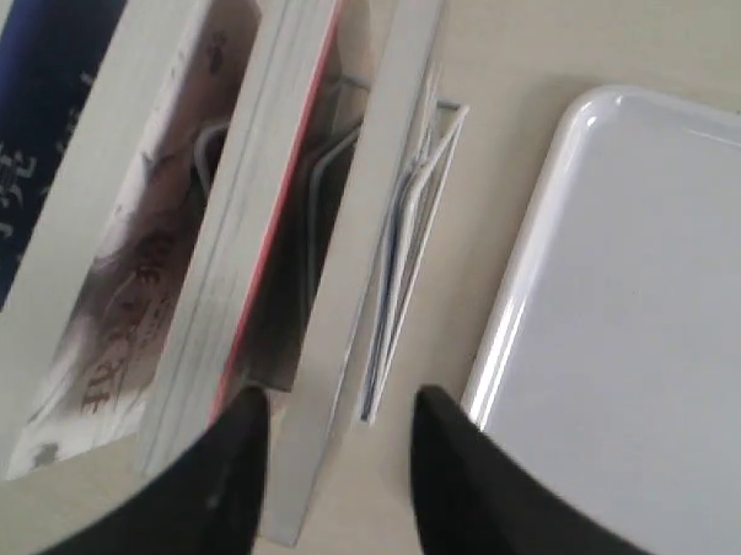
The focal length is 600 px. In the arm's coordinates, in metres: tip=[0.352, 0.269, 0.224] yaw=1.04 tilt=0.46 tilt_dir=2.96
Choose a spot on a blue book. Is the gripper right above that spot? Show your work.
Blue book: pixel (54, 42)
Spot straight below the gripper: (343, 430)
Gap right in the image ~ -0.087 m
Gap up in the image ~ 0.096 m
Image right, in the arm's axes = (cos(yaw), sin(yaw)) = (cos(1.04), sin(1.04)) = (0.506, 0.862)
Image up, in the arm's axes = (-sin(yaw), cos(yaw)) = (-0.862, 0.506)
Move = gap right * image right + gap up * image up = -0.087 * (0.506, 0.862) + 0.096 * (-0.862, 0.506) = (-0.127, -0.026) m
New position = tip + move = (0.352, 0.269) + (-0.127, -0.026) = (0.225, 0.243) m
Length of the move = sqrt((-0.127)**2 + (-0.026)**2) = 0.130 m
Lined up (within 0.02 m)? 0.130 >= 0.02, so no
